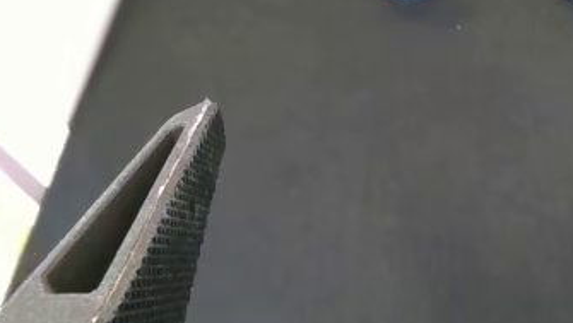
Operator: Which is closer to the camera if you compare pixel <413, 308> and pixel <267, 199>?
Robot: Pixel <413, 308>.
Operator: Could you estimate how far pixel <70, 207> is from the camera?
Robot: About 0.418 m.
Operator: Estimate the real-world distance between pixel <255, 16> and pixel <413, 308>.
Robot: 0.303 m or so.
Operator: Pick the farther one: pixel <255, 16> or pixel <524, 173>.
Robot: Pixel <255, 16> is farther.
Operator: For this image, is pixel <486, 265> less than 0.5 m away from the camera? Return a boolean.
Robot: True
